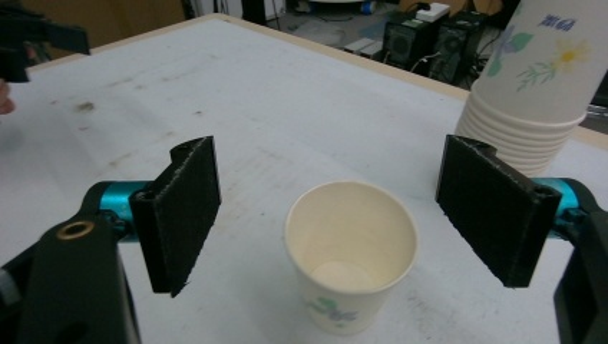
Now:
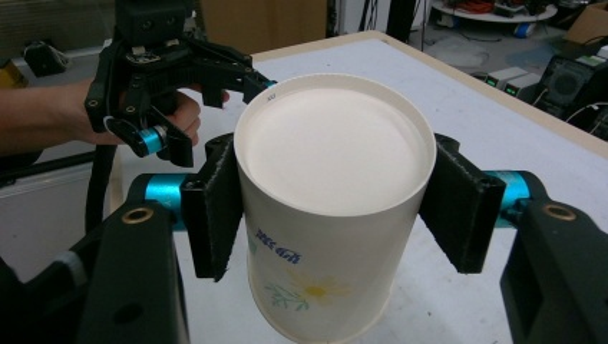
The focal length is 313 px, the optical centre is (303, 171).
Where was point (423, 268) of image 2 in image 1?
[260, 183]
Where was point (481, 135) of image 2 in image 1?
[307, 79]
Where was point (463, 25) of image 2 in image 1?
[318, 8]
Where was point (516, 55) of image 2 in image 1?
[366, 29]
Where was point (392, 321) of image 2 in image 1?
[235, 228]
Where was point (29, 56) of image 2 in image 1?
out of view
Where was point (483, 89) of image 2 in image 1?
[312, 46]
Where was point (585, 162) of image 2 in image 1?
[383, 83]
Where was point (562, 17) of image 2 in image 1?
out of view
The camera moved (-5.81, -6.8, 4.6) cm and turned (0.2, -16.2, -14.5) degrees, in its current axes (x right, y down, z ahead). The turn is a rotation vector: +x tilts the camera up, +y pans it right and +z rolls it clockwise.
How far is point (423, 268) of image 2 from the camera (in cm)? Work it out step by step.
In image 1: (260, 183)
Lens distortion: small
Without the rotation = (260, 183) rotated by (-0.2, 16.2, 14.5) degrees = (346, 184)
Parallax in y = 184 - 268 = -84 px
Pixels from centre = 184 - 171 = 13 px
Depth = (focal length × move down - pixels from centre × move ahead) / parallax = (313 × (-6.8) - 13 × 4.6) / (-84) = (-2128.4 - 59.8) / (-84) = -2188.2 / (-84) = 26.0 cm
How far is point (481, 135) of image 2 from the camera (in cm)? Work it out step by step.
In image 1: (307, 79)
Lens distortion: small
Without the rotation = (307, 79) rotated by (-0.2, 16.2, 14.5) degrees = (422, 91)
Parallax in x = 422 - 481 = -59 px
Pixels from centre = 422 - 303 = 119 px
Depth = (focal length × move right - pixels from centre × move ahead) / parallax = (313 × (-5.81) - 119 × 4.6) / (-59) = (-1818.53 - 547.4) / (-59) = -2365.93 / (-59) = 40.1 cm
